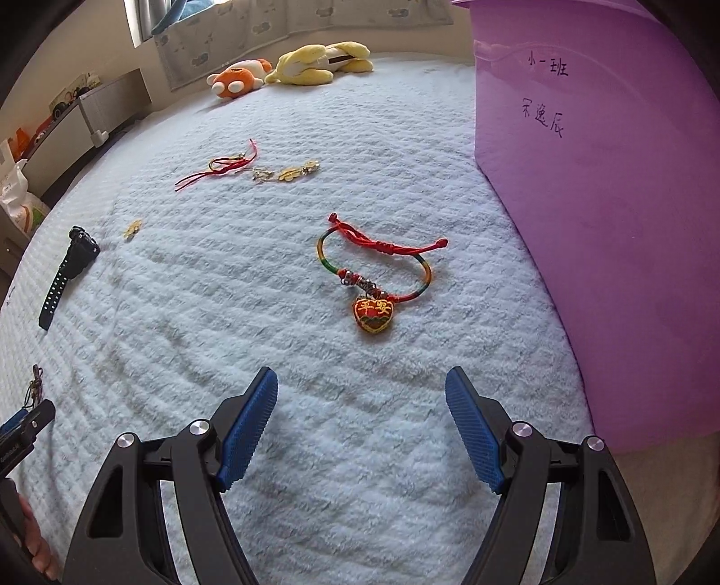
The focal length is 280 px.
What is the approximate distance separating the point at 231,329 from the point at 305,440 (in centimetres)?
7.7

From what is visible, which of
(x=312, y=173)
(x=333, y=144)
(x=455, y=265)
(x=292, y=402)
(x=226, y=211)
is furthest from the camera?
(x=333, y=144)

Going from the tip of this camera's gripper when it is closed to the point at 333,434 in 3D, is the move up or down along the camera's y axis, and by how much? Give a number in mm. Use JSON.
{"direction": "down", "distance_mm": 22}

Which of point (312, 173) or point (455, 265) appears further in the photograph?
point (312, 173)

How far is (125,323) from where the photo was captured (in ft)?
0.503

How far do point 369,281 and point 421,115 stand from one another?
0.315m

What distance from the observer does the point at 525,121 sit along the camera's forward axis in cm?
12.2

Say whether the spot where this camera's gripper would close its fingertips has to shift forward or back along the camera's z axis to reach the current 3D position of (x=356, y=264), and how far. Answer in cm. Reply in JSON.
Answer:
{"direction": "forward", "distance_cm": 4.2}

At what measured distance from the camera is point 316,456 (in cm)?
11.2

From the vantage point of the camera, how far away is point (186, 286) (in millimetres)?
169

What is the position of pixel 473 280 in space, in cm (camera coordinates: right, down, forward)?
(6.8, -1.7, 16.0)

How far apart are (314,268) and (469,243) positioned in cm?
10.6

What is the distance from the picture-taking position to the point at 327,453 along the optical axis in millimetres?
112

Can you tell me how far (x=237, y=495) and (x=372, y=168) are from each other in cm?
26.5

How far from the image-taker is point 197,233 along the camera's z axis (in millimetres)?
199

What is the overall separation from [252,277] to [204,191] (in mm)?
155

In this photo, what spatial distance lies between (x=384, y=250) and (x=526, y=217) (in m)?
0.107

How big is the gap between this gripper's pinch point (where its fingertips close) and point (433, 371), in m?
0.035

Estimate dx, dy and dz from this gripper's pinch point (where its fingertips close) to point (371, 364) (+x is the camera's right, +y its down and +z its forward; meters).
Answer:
(0.003, -0.008, 0.007)

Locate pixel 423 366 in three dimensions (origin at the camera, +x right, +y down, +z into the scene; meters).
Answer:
(0.031, 0.030, 0.133)

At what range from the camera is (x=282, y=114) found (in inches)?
13.80

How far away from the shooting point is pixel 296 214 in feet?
0.660

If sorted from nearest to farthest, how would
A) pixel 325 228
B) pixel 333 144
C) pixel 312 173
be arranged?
pixel 325 228 < pixel 312 173 < pixel 333 144

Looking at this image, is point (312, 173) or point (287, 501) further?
point (312, 173)

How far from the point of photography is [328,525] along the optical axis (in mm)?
93

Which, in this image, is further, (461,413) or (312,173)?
(312,173)

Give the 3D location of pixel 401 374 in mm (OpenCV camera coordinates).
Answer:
(19, 33, 132)
